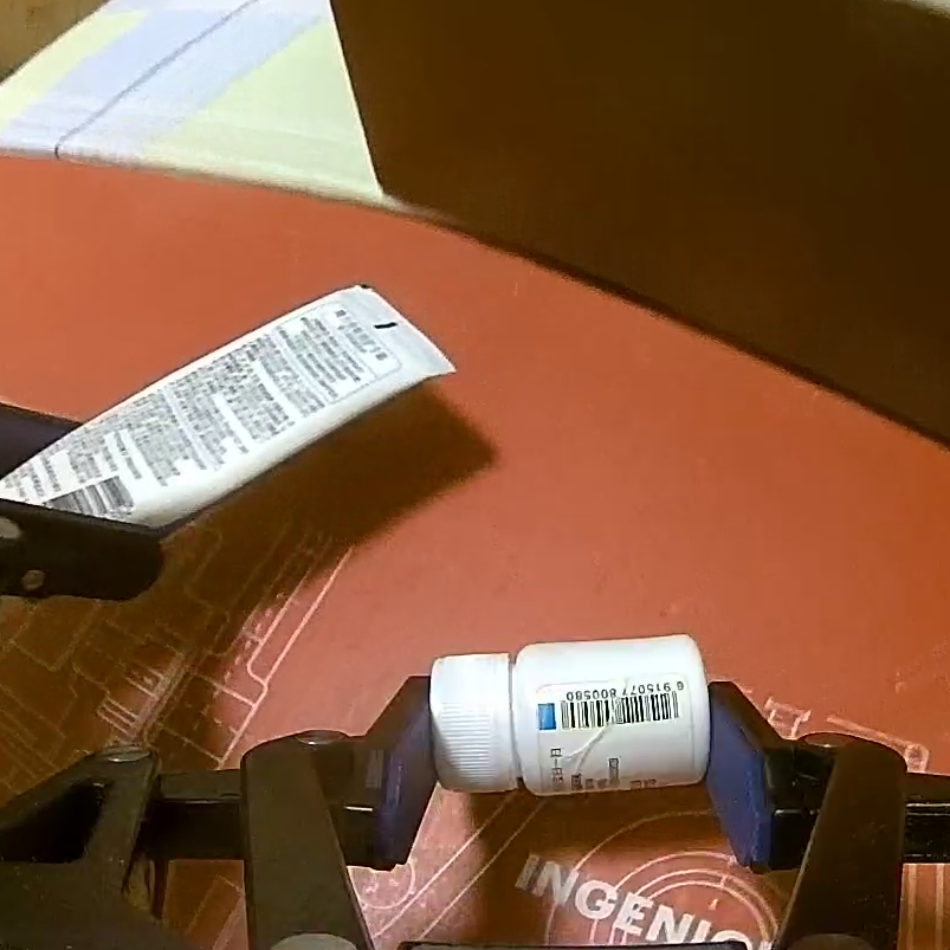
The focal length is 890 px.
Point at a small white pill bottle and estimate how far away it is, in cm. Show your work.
Location: (550, 719)
Endpoints: (565, 643), (575, 792)
Apparent span = sqrt((575 - 565)^2 + (792 - 643)^2) = 149 px
Real span: about 2.2 cm
Distance = focal length * real span / apparent span = 890 * 2.2 / 149 = 13.1 cm
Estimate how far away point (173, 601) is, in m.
0.216
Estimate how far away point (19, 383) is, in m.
0.272
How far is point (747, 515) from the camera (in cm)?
22.1
